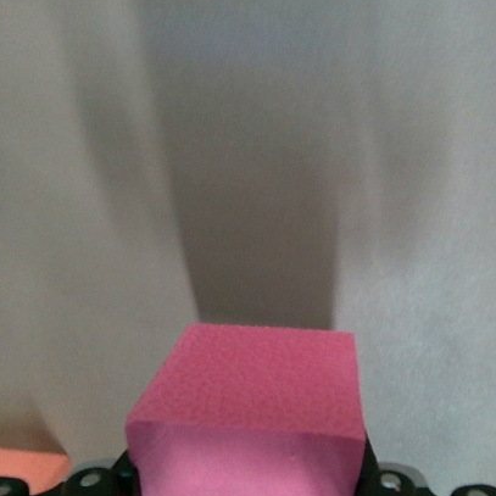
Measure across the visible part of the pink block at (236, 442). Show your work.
Actual size ≈ 5.8 cm
Edges: (128, 442), (363, 442)
Apparent size = 363 − 128 = 235 px
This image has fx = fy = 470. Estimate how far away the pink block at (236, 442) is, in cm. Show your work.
Depth = focal length × actual size ÷ apparent size = 470 × 5.8 ÷ 235 = 11.6 cm
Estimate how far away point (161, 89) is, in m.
0.192
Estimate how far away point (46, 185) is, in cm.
21.4
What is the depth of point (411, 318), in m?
0.209
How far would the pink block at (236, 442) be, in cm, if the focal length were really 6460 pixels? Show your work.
Depth = focal length × actual size ÷ apparent size = 6460 × 5.8 ÷ 235 = 159.4 cm
